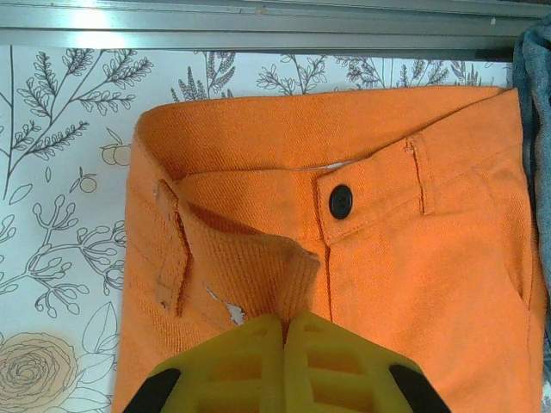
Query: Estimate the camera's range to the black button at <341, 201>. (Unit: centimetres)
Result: 19.4 centimetres
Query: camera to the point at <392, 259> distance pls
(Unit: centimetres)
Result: 22.1 centimetres
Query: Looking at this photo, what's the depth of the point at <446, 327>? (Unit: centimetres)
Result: 24.9 centimetres
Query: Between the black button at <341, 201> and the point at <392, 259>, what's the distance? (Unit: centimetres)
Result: 6.1 centimetres
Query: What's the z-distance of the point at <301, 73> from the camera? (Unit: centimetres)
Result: 19.0 centimetres
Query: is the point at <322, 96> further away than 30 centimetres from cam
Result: no
